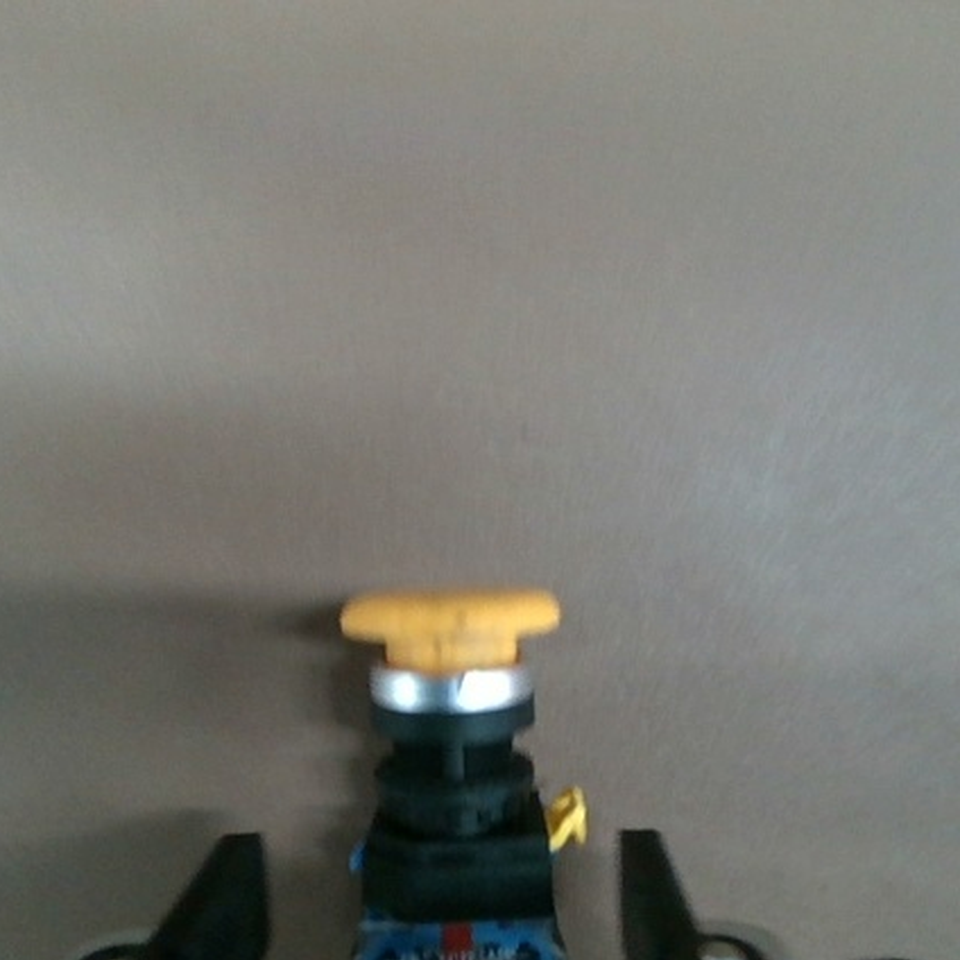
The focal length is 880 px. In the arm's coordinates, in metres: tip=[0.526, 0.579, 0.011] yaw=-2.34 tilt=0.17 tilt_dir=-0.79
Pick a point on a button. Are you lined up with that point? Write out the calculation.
Button: pixel (453, 870)
Going straight down, the gripper lands at: (441, 865)
Offset right in the image ≈ 0.004 m
Offset up in the image ≈ 0.003 m
Image right, in the arm's axes = (cos(yaw), sin(yaw)) = (cos(-2.34), sin(-2.34)) = (-0.696, -0.718)
Image up, in the arm's axes = (-sin(yaw), cos(yaw)) = (0.718, -0.696)
Move = offset right * image right + offset up * image up = 0.004 * (-0.696, -0.718) + 0.003 * (0.718, -0.696) = (-0.001, -0.005) m
New position = tip + move = (0.526, 0.579) + (-0.001, -0.005) = (0.525, 0.574) m
Distance to move = sqrt((-0.001)^2 + (-0.005)^2) = 0.005 m
Lined up (within 0.02 m)? 0.005 < 0.02, so yes
